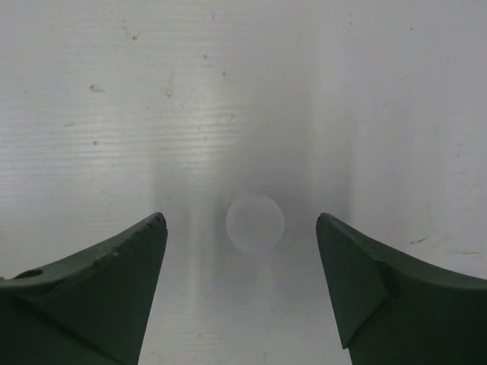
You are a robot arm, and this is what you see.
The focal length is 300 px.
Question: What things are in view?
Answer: A small pale round object and two gripper fingers are in view, over a flat, marked surface.

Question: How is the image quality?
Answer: Dim, slightly soft, low contrast.

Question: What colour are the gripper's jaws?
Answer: They are a very dark grey, almost black.

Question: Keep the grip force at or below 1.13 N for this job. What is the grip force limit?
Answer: The grip force limit is 1.13 N.

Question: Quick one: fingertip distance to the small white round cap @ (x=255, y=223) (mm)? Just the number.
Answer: 61

